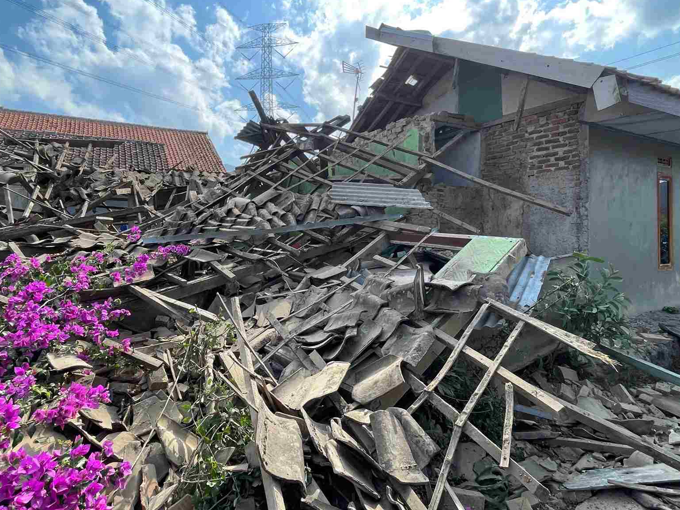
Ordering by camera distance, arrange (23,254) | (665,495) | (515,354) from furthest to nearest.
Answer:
1. (23,254)
2. (515,354)
3. (665,495)

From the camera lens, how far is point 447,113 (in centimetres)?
740

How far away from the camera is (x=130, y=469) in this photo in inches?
90.3

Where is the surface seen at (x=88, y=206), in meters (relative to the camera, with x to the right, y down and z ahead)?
(-4.91, -0.99, 7.35)

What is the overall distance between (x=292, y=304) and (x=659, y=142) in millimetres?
7489

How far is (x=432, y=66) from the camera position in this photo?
8.21 m

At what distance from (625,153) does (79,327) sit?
8007 mm

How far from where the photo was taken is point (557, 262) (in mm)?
5003

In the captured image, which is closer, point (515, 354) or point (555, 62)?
point (515, 354)

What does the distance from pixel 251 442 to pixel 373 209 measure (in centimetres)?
435

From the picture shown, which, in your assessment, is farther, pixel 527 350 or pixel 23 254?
pixel 23 254

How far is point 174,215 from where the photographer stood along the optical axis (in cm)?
619

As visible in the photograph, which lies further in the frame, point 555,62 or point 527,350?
point 555,62

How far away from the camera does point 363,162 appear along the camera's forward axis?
847 centimetres

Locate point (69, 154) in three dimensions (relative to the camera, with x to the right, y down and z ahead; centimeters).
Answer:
(-668, -253, 918)

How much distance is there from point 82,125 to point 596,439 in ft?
91.1

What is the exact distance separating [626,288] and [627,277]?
184 millimetres

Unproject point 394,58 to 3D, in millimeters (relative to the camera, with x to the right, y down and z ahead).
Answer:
(1224, -4454, 8180)

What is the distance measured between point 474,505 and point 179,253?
13.0 feet

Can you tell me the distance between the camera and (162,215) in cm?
668

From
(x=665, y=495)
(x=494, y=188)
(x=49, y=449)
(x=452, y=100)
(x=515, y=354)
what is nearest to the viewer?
(x=49, y=449)

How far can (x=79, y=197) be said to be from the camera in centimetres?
764

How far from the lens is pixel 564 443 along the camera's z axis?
333 cm
